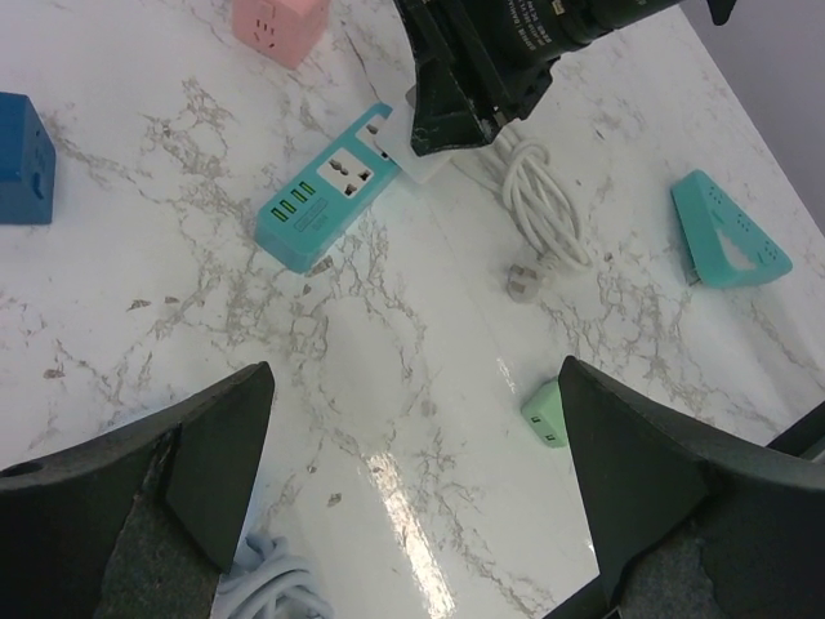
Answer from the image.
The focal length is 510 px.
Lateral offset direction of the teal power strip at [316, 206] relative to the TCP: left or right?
left
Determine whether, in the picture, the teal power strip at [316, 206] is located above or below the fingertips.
above
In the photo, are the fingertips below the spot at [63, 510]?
nope
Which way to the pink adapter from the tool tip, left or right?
left
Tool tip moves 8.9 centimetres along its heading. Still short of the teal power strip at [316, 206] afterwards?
yep
